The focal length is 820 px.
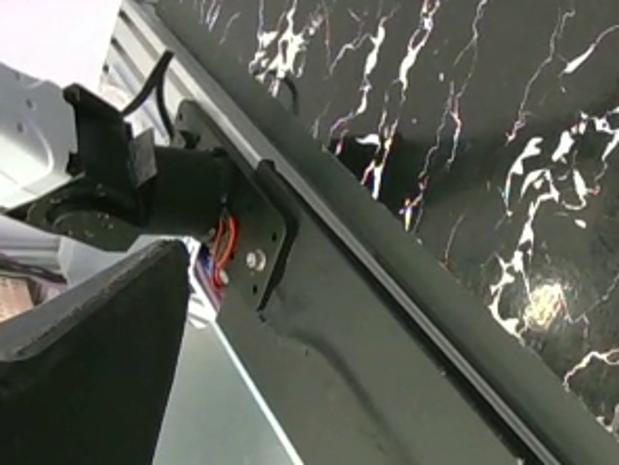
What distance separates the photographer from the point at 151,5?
81.4 centimetres

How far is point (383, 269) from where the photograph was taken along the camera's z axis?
47.0 cm

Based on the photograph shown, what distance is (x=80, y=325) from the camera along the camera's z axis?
111 millimetres

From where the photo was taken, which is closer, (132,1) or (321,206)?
(321,206)

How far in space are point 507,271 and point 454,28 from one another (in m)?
0.131

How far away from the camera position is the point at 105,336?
0.390ft

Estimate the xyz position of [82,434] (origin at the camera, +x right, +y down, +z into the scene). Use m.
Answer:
(-0.028, 0.025, 0.113)

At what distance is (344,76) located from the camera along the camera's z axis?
49.9 centimetres

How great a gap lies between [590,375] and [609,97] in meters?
0.118

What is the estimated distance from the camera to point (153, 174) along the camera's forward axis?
55.6 centimetres

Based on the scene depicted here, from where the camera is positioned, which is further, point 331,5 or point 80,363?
point 331,5

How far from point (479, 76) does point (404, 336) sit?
14.2 centimetres

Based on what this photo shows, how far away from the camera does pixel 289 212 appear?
536 millimetres

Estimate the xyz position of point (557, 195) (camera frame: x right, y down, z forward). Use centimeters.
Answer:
(11.0, -1.6, 35.5)

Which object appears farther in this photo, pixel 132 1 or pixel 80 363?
pixel 132 1

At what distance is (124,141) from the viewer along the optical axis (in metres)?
0.535

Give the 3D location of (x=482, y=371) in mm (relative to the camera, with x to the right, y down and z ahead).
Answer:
(86, 69, 407)

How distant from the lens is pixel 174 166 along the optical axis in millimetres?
571

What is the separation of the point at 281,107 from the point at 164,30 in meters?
0.236

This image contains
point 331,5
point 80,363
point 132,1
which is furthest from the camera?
point 132,1

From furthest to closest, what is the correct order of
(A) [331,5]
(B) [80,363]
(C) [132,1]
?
(C) [132,1] → (A) [331,5] → (B) [80,363]

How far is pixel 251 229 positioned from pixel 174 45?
0.770 feet

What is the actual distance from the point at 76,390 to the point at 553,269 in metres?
0.282
